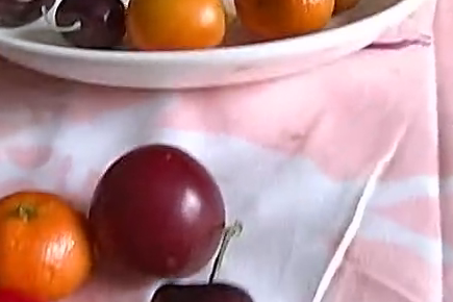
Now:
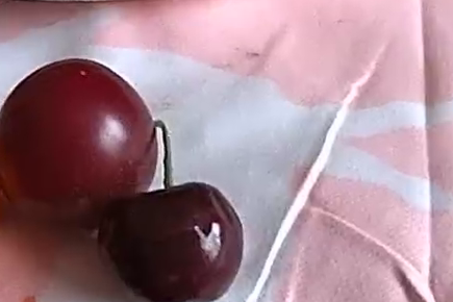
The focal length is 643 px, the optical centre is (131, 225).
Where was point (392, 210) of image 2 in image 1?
[411, 265]
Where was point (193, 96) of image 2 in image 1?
[248, 172]
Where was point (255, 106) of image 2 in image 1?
[299, 181]
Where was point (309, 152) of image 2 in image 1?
[344, 219]
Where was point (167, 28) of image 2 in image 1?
[224, 113]
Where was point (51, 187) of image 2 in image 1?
[143, 247]
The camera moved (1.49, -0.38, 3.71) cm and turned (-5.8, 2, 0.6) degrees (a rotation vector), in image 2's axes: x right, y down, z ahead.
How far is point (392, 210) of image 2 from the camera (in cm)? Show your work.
Match in image 1: (411, 265)
Lens distortion: too large to triangulate
Depth by eye ≈ 15.0 cm
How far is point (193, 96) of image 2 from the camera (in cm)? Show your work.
Match in image 1: (248, 172)
Lens distortion: small
Corrected for the turn = (248, 172) rotated by (5.8, -2, -0.6) degrees = (225, 105)
Parallax in x = 225 - 193 = 32 px
Pixels from centre = 225 - 131 = 94 px
Depth = (focal length × move right - pixels from centre × move ahead) / parallax = (643 × 1.49 - 94 × 3.71) / 32 = (958.07 - 348.74) / 32 = 609.33 / 32 = 19.0 cm
